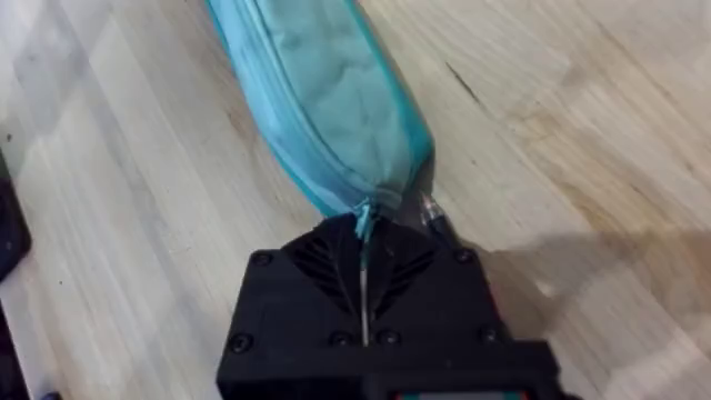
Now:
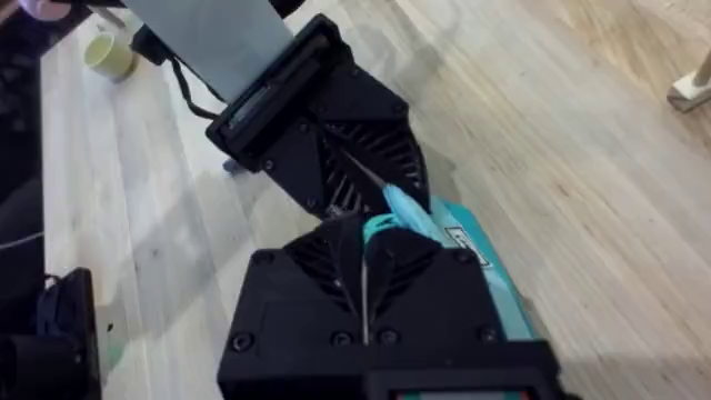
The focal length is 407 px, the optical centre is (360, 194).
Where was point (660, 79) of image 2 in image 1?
out of view
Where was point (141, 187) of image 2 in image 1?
[5, 4]
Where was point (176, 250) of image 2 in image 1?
[49, 49]
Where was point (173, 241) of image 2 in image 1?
[45, 42]
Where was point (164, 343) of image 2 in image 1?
[57, 133]
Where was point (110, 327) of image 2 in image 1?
[9, 138]
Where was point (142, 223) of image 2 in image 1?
[15, 37]
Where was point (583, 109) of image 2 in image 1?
out of view
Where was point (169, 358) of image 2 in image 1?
[63, 143]
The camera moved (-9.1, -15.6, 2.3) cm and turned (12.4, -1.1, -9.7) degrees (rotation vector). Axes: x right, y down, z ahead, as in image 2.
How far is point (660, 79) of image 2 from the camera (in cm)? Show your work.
In image 1: out of view, so can't triangulate
Depth ≈ 27.9 cm
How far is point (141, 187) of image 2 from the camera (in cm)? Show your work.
In image 1: (5, 4)
Lens distortion: small
With the camera's turn undone = (5, 4) rotated by (-12.4, 1.1, 9.7) degrees = (74, 55)
Parallax in y = 55 − 187 = -132 px
Pixels from centre = 55 − 194 = -139 px
Depth = (focal length × move down − pixels from centre × move ahead) / parallax = (407 × (-15.6) − (-139) × 2.3) / (-132) = (-6349.2 − (-319.7)) / (-132) = -6029.5 / (-132) = 45.7 cm
